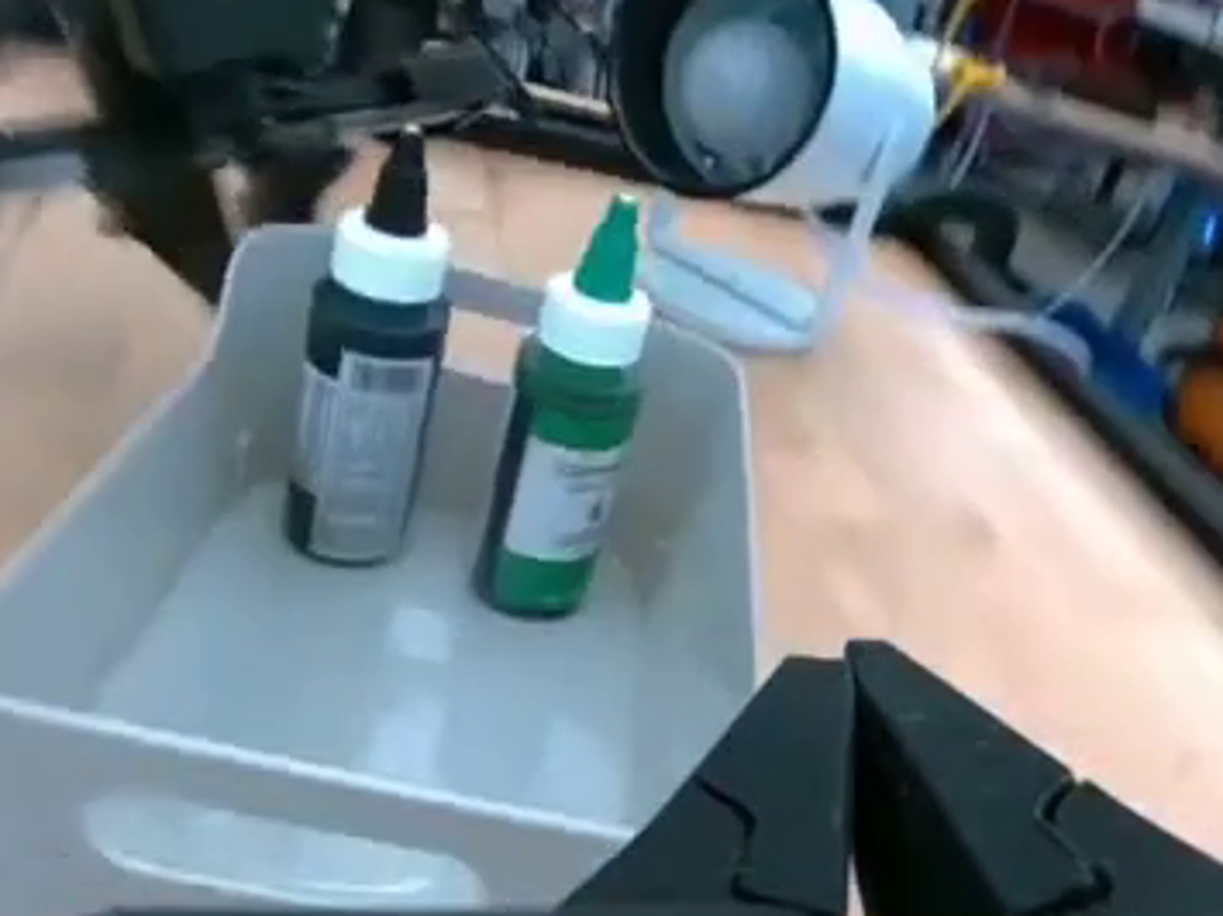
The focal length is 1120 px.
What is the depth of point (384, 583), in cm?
31.2
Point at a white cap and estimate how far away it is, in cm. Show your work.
Location: (391, 266)
Edges: (332, 249), (447, 269)
Apparent span = sqrt((447 - 332)^2 + (269 - 249)^2) = 117 px
Actual span ≈ 2.7 cm
Distance = focal length * actual span / apparent span = 1120 * 2.7 / 117 = 25.8 cm
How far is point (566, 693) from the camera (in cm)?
29.8
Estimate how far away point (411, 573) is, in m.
0.319
